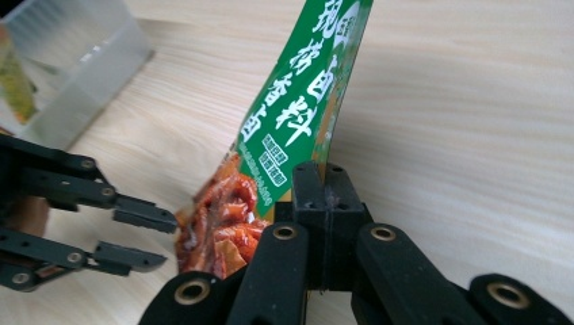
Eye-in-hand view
Query: Depth check: which is nearer the camera, the spot at x=243, y=95 or the packet at x=291, y=129?
Result: packet at x=291, y=129
Query: Compare the depth of the spot at x=309, y=149 and the spot at x=400, y=201. Which is farther?
Result: spot at x=400, y=201
Query: Depth difference? the spot at x=104, y=85 vs. the spot at x=87, y=180. Answer in cm. Digits only.
Result: 17.0
Query: More than 40 centimetres between the camera and the spot at x=512, y=102? Yes or no?
Result: no
Query: distance camera the spot at x=117, y=198
Answer in cm. Digits only.
Result: 18.6
Query: In three-dimensional space, how far apart are the spot at x=512, y=102 and the packet at x=291, y=129? Answer in cm. Digits only.
Result: 17.3
